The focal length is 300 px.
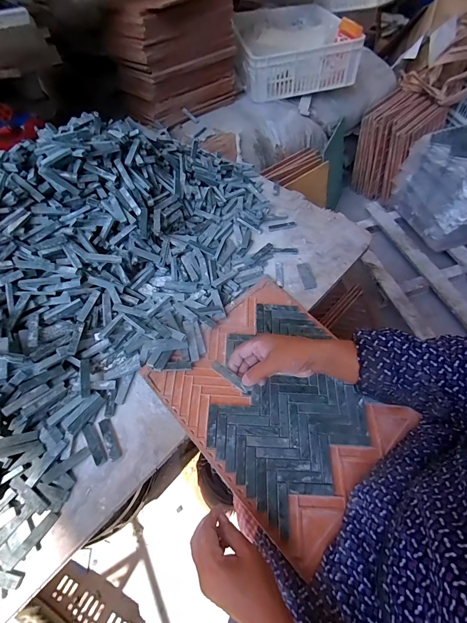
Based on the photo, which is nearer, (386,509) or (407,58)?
(386,509)

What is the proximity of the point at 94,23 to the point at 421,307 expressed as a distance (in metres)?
1.356

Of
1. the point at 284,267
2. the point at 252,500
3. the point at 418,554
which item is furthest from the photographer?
the point at 284,267

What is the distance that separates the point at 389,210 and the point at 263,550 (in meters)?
1.352

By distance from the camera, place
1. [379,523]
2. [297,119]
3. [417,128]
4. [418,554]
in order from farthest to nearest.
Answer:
[417,128] → [297,119] → [379,523] → [418,554]

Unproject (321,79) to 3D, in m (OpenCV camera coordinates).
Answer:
(0.324, -0.849, 1.105)

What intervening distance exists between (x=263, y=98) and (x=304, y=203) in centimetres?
61.0

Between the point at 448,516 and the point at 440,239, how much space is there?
113.4 cm

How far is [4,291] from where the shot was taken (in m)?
0.492

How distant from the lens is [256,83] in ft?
3.429

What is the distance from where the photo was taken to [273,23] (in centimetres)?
129.8

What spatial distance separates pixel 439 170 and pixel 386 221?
0.263 metres

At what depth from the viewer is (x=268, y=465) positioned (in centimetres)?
43.1

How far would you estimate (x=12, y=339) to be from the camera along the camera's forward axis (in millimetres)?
473

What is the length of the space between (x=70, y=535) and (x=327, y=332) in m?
0.470

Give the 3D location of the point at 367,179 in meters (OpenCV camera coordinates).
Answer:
(0.609, -0.599, 1.373)

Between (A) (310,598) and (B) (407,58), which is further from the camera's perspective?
(B) (407,58)

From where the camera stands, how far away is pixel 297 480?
423 mm

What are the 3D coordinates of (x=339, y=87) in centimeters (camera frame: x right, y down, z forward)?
(40.3, -85.1, 114.9)

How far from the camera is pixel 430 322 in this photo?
3.542 feet

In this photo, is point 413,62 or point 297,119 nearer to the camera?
point 297,119

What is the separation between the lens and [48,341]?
488mm

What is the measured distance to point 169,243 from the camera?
2.029 feet
